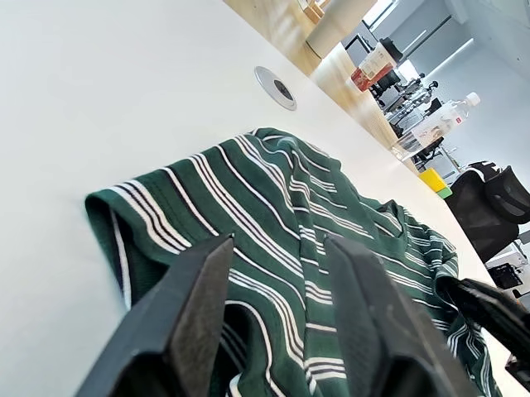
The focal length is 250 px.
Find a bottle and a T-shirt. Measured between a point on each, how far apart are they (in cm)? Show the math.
Bottle: at (453, 113), depth: about 57.6 cm
T-shirt: at (267, 188), depth: about 16.3 cm
Gap in the image plane: about 47.3 cm
Depth gap = 57.6 - 16.3 = 41.3 cm
Total distance = sqrt(gap in the image plane^2 + depth gap^2) = sqrt(47.3^2 + 41.3^2) = 62.8 cm
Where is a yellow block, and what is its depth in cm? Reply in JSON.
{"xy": [435, 184], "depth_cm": 64.7}
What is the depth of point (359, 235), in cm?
23.8
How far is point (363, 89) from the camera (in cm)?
68.4
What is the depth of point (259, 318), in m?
0.103
